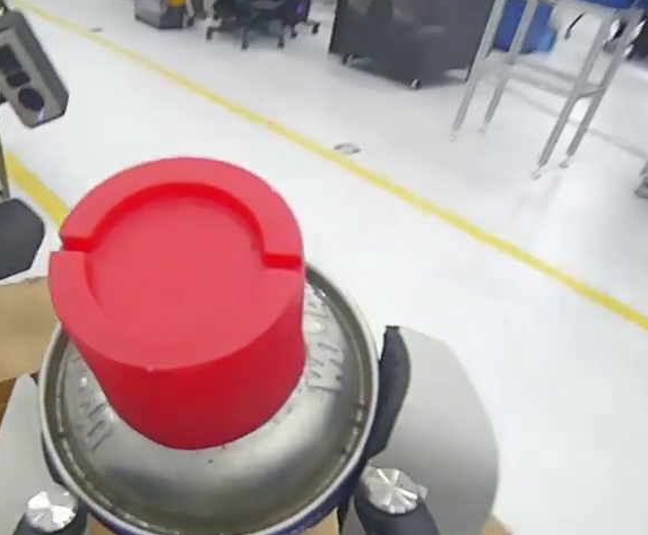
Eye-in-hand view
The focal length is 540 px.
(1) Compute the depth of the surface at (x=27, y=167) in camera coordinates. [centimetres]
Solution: approx. 223.5 cm
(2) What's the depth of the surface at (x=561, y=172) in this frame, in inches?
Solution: approx. 138.0 in
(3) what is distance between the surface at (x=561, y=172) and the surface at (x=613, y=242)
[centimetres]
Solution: approx. 79.7 cm
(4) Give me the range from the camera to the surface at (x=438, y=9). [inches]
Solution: approx. 167.7 in
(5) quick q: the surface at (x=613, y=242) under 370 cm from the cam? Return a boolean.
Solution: true
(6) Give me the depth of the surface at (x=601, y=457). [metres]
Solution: approx. 1.595 m
